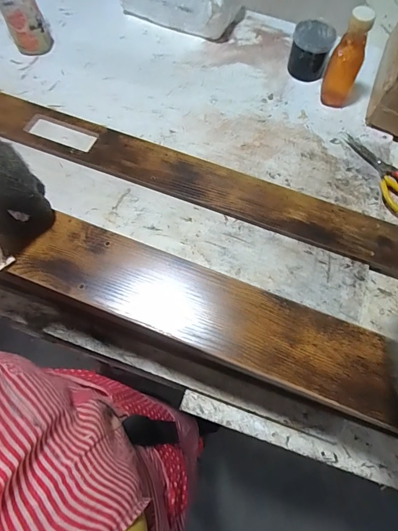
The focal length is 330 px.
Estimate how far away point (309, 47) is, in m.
0.635
